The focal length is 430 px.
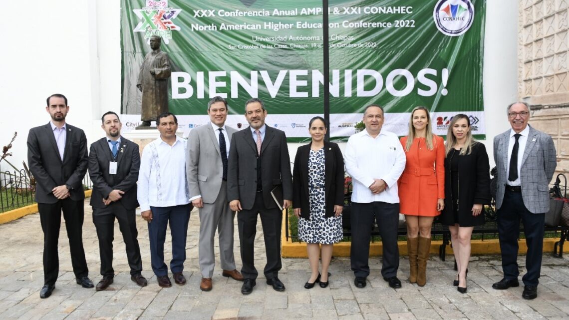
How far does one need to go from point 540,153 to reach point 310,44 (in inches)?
294

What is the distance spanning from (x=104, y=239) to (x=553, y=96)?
29.6 feet

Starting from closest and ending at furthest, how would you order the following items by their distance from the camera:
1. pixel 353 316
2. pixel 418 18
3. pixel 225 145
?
pixel 353 316 → pixel 225 145 → pixel 418 18

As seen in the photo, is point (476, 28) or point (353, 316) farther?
point (476, 28)

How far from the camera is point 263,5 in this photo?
34.7 feet

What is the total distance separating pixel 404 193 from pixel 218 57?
7.70 metres

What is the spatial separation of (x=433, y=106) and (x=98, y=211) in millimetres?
8689

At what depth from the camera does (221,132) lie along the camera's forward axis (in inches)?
168

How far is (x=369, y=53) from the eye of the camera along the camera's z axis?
416 inches

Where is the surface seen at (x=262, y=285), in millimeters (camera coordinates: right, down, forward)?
(-217, 1255, 4254)

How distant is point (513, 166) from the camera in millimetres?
3939

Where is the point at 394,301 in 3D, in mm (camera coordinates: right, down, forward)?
(980, 1257, 3797)

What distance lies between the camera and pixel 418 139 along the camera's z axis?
409 centimetres

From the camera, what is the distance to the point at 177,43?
34.9ft

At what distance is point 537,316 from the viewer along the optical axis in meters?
3.43

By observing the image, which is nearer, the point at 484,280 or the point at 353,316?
the point at 353,316

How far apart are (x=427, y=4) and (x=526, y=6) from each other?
221 cm

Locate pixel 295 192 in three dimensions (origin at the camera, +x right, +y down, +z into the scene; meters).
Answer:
(0.11, 0.32, 4.13)

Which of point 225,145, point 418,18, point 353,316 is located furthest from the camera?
point 418,18

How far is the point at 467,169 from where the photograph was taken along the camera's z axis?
12.8ft

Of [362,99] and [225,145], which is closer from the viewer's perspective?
[225,145]

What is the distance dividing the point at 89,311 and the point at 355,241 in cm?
251

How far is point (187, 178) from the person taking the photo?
420 centimetres
